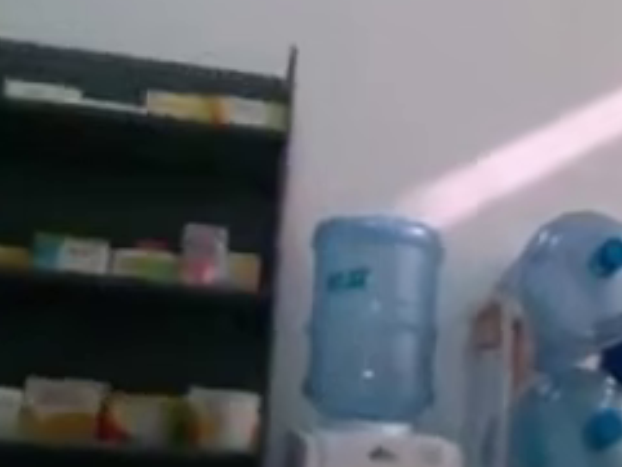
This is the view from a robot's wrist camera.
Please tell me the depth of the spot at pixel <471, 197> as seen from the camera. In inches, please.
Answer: The spot at pixel <471, 197> sits about 79.7 inches away.
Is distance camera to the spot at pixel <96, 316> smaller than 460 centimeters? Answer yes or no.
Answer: Yes
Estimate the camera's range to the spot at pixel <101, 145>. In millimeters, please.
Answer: 1814 millimeters, roughly.
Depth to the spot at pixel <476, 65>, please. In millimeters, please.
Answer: I'd say 2066 millimeters.
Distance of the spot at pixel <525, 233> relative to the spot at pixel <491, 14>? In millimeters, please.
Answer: approx 539 millimeters
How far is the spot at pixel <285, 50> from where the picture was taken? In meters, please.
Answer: Maybe 2.018 meters.
